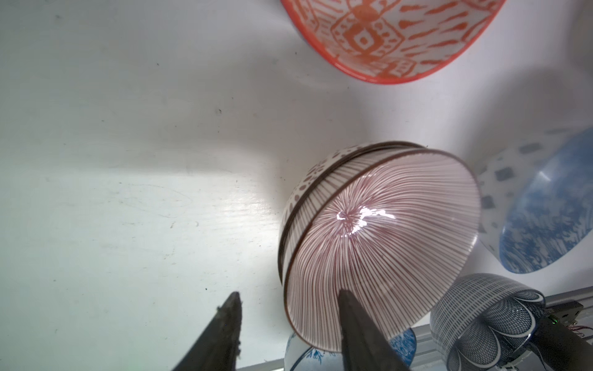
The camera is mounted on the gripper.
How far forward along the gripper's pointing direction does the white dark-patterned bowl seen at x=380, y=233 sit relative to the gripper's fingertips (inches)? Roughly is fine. 2 inches
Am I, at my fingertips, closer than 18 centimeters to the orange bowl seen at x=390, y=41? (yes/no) yes
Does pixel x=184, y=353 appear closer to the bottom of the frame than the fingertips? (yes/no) yes
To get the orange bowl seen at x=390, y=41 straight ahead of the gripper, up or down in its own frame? up
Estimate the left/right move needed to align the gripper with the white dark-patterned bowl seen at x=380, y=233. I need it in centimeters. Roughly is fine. right: 6 centimeters
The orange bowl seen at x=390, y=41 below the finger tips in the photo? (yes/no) no
